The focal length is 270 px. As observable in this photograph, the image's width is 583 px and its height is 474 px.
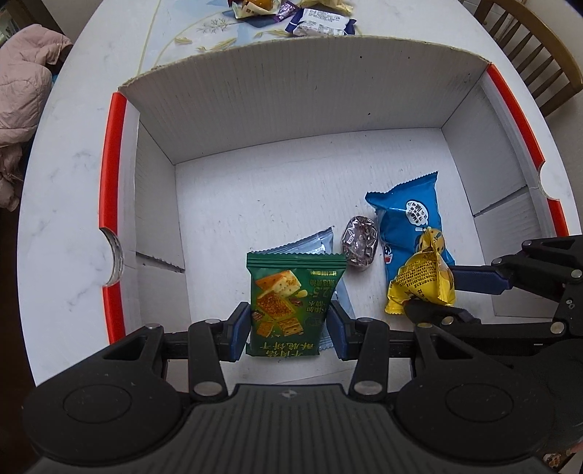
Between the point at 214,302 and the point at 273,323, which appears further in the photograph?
the point at 214,302

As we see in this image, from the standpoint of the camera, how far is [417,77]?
0.17 metres

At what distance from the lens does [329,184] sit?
0.23 metres

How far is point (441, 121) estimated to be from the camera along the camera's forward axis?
226mm

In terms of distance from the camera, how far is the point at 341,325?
0.12m

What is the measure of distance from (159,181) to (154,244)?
5.6 cm

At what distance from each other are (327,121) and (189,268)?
16.9 centimetres

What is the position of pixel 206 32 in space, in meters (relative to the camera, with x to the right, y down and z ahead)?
(-0.110, -0.281, 0.272)

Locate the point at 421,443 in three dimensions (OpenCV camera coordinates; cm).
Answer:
(2.7, 4.1, 3.9)

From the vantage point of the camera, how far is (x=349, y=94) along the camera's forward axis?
0.19m

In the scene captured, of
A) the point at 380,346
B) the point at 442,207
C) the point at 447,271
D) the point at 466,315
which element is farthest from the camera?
the point at 442,207

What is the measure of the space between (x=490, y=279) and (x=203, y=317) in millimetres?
209

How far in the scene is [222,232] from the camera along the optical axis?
0.717 feet

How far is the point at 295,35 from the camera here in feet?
0.88

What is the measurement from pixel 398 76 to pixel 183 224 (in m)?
0.21

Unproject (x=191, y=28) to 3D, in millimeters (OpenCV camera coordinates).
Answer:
(-137, -302, 276)

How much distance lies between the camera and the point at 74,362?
194 mm

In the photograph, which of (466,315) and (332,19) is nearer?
(466,315)

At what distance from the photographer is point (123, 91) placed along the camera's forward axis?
13.0cm

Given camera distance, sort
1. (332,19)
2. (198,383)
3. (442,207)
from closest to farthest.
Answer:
(198,383), (442,207), (332,19)

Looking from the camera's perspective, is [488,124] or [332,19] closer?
[488,124]

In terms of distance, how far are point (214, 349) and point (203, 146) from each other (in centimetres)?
18.4

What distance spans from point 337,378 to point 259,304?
108 millimetres
